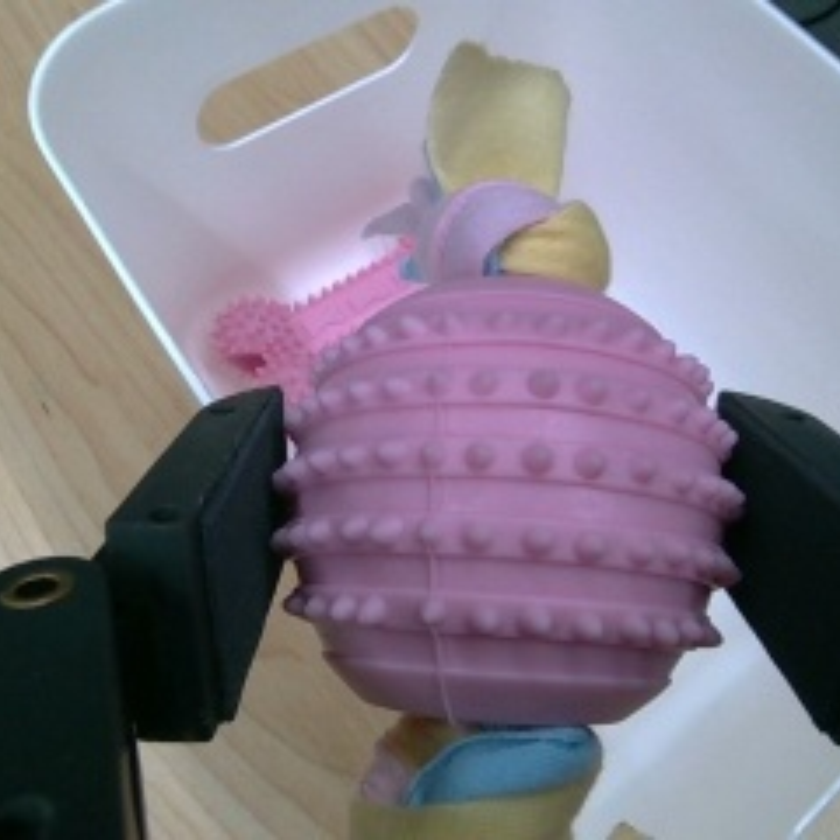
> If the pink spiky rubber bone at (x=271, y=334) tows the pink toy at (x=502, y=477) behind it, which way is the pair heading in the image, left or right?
Left
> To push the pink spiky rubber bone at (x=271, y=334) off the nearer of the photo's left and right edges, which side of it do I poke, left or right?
Right
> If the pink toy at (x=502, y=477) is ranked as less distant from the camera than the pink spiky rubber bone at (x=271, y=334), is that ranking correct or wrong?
Correct
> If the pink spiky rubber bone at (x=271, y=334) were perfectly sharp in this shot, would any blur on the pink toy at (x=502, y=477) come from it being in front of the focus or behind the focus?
In front of the focus
